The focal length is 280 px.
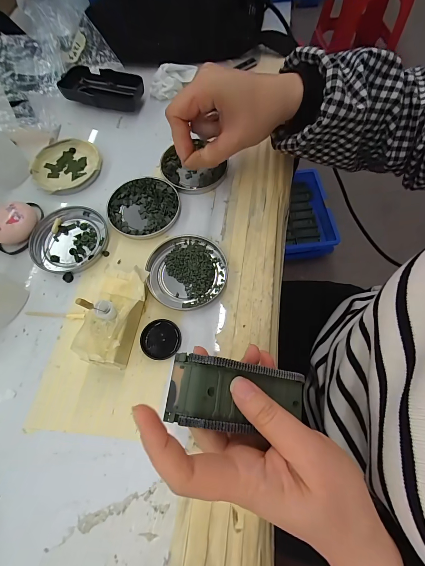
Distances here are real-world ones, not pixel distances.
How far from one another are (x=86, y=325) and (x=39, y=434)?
0.321 feet

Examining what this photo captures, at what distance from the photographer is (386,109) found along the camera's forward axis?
0.273 metres

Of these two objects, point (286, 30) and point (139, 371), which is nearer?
point (139, 371)

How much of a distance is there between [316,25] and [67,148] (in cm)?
209.0

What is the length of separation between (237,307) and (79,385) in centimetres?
15.8

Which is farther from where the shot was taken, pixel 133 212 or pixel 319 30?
pixel 319 30

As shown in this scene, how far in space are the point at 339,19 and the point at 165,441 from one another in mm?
2419

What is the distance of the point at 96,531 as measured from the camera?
0.661ft

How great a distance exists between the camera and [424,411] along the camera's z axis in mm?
160

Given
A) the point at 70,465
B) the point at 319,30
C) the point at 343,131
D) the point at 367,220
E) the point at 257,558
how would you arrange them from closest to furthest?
the point at 257,558, the point at 70,465, the point at 343,131, the point at 367,220, the point at 319,30

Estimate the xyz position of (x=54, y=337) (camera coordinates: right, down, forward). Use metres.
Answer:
(-0.148, 0.052, 0.259)

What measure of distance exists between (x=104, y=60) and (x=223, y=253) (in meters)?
0.357

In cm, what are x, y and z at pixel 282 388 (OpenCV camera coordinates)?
(5.1, 7.7, 20.1)

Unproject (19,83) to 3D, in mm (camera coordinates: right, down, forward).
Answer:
(-258, -267, 370)

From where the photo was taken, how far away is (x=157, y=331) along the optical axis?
0.256m

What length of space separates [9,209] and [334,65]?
1.103ft

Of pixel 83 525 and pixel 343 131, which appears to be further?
pixel 343 131

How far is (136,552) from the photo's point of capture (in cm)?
19.7

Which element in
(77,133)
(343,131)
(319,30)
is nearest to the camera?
(343,131)

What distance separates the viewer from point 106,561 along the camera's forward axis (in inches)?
7.72

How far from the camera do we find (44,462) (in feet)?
0.720

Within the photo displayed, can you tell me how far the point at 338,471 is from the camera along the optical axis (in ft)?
0.500

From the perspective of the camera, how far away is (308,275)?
1.141 meters
